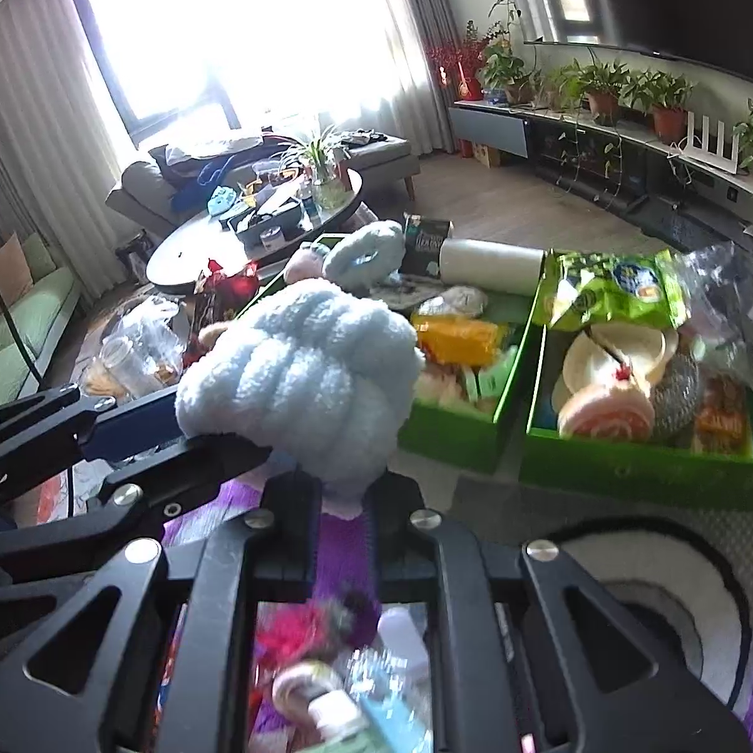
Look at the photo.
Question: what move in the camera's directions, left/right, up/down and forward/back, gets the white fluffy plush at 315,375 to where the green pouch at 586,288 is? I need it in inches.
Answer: 7.4in to the right, then 2.0in up, then 5.9in forward

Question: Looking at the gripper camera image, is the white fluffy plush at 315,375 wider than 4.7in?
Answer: No

